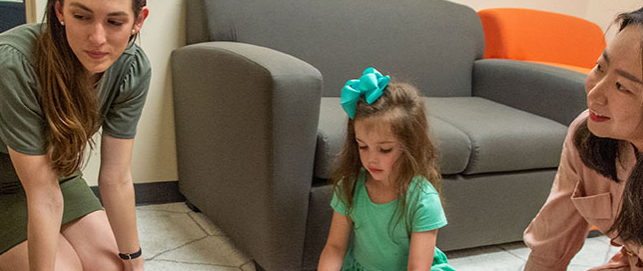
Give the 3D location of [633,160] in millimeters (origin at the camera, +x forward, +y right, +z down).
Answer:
(1247, 602, 52)

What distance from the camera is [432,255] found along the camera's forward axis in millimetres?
1369

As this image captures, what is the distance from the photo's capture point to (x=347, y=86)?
135cm

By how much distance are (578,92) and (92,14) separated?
1518mm

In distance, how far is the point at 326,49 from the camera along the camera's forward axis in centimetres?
206

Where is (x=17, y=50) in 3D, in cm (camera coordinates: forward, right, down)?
(114, -60, -17)

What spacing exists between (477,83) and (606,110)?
1.30m

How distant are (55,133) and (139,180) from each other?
903 millimetres

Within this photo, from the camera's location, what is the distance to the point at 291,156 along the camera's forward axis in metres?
1.47

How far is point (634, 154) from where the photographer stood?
1.25 meters

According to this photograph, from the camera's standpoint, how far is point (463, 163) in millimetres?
1698

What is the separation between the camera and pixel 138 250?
55.9 inches

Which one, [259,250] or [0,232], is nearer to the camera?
[0,232]

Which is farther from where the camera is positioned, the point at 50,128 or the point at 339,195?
the point at 339,195

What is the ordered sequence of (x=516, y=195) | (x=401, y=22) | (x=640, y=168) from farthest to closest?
1. (x=401, y=22)
2. (x=516, y=195)
3. (x=640, y=168)

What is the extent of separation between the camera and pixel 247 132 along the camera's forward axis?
1.56 m

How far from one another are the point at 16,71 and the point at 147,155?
922 millimetres

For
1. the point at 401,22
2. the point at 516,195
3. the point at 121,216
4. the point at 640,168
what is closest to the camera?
the point at 640,168

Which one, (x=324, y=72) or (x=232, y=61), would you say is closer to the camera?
(x=232, y=61)

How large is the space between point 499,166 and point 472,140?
0.44 ft

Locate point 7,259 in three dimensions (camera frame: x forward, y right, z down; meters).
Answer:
(1.29, -0.72, 0.28)

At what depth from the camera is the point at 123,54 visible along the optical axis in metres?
1.30

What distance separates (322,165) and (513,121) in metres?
0.71
